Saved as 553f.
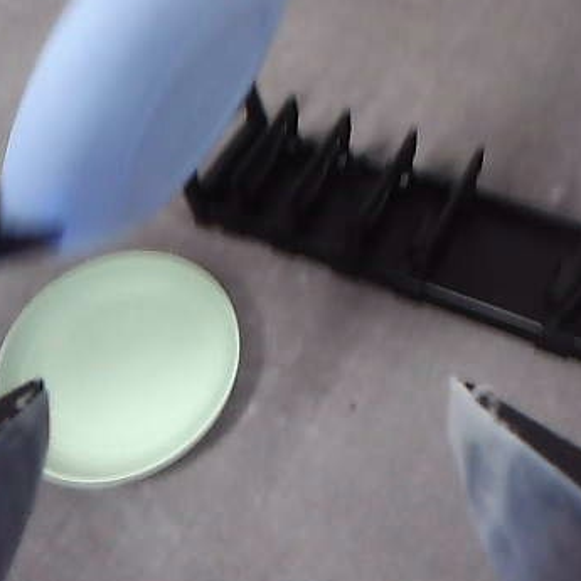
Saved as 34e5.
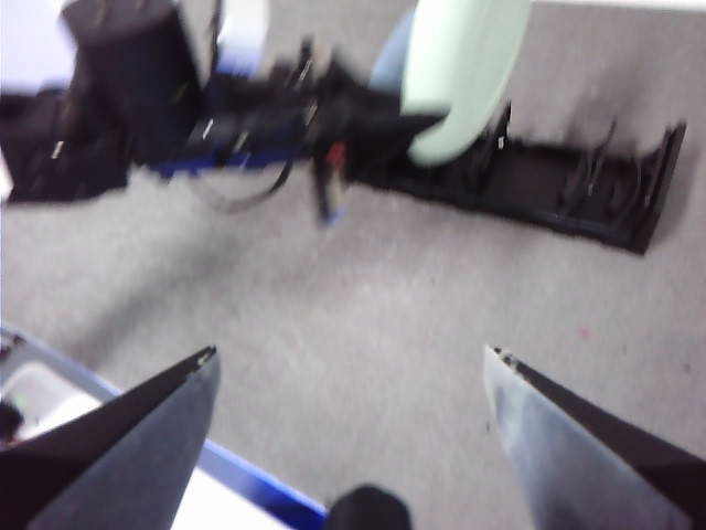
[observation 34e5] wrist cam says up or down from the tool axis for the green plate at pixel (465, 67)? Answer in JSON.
{"value": "up"}
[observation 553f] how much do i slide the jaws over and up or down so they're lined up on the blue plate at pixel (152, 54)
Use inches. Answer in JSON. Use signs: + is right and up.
{"right_in": -2.0, "up_in": 1.3}
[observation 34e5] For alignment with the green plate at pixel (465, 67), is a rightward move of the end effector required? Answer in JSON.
{"value": true}
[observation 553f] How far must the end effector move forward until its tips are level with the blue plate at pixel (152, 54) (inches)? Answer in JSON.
{"value_in": 9.4}
